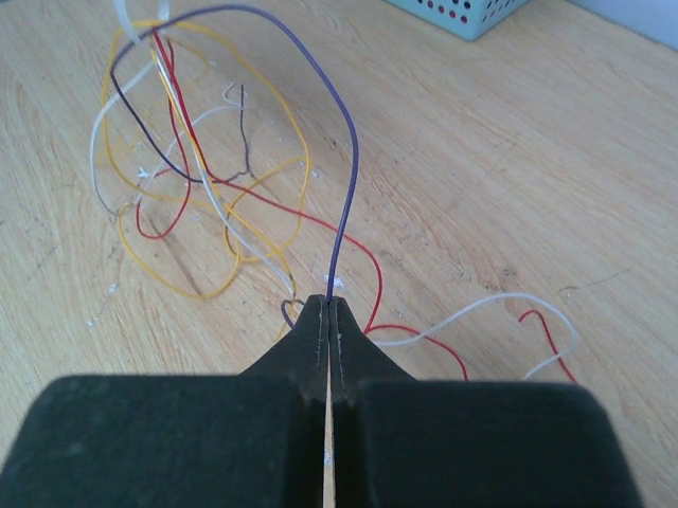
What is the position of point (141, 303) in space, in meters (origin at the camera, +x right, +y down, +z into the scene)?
(-0.147, 0.034, 0.304)

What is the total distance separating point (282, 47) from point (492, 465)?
505 mm

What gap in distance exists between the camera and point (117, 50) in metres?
0.468

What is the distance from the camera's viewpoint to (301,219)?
0.339 m

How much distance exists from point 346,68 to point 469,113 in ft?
0.457

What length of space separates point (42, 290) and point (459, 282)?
0.313 m

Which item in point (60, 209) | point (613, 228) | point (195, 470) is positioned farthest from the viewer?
point (60, 209)

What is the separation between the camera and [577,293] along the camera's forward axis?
0.980ft

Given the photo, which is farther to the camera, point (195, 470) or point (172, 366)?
point (172, 366)

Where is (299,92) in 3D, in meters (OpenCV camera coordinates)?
(-0.043, -0.167, 0.422)

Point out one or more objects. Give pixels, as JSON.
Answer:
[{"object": "purple wire", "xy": [355, 160]}]

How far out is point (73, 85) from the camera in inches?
17.24

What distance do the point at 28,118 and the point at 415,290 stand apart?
16.44 inches

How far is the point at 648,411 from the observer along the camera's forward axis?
25.6 centimetres

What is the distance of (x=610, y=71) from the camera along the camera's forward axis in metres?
0.426

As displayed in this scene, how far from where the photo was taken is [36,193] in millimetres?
361

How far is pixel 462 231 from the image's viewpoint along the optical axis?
0.329 meters

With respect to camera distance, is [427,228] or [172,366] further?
[427,228]
